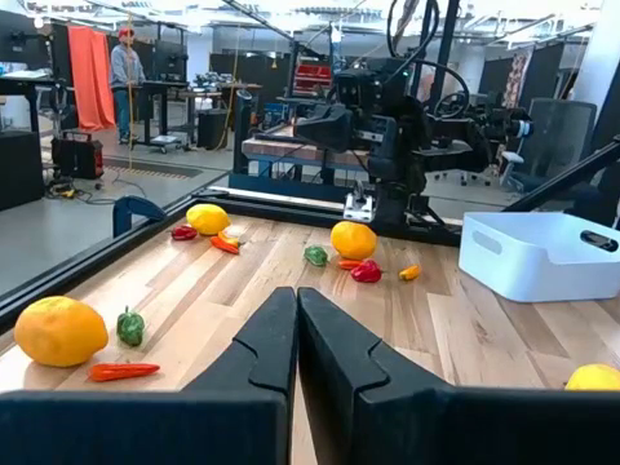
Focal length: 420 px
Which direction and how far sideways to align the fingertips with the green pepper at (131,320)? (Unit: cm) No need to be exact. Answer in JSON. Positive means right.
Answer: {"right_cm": -13}
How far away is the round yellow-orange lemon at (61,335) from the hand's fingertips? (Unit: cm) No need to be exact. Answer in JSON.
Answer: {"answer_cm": 29}
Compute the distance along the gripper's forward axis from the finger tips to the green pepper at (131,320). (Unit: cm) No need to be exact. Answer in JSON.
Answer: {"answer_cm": 25}
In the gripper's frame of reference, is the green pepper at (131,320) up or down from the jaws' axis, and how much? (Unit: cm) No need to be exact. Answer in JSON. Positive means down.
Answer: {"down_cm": 16}
